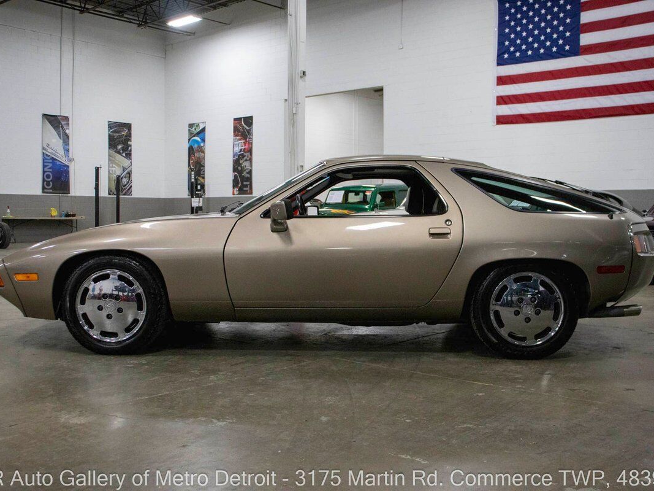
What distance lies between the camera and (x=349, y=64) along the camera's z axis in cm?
1579

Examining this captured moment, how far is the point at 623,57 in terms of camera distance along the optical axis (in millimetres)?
11549

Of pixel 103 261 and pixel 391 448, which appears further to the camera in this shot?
pixel 103 261

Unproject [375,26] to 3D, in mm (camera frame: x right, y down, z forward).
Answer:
(1211, -5469, 15224)

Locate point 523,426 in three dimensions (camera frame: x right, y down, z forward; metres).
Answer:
(0.89, 0.82, 2.77)

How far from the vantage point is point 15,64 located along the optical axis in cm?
1705

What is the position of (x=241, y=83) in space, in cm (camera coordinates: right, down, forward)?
(-257, -488, 1835)

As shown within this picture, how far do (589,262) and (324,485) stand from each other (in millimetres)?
2489

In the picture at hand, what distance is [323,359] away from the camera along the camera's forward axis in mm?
4000

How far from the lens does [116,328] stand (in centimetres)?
401

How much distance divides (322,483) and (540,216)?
2.48 metres

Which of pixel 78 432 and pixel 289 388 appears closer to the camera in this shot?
pixel 78 432

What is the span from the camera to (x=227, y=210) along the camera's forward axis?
14.8 feet

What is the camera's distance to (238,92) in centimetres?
1847

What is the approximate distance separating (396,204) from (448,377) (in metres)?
6.09

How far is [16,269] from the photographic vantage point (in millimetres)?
4034

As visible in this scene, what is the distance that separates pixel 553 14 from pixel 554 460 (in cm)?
1191

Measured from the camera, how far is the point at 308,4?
16.6 meters

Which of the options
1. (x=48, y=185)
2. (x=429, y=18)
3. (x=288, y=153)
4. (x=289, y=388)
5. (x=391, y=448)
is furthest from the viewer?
(x=48, y=185)

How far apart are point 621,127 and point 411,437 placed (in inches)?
427

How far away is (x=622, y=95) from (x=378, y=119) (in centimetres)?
985

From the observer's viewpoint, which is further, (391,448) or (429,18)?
(429,18)

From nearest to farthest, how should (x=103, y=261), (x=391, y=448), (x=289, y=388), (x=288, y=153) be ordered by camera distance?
(x=391, y=448)
(x=289, y=388)
(x=103, y=261)
(x=288, y=153)
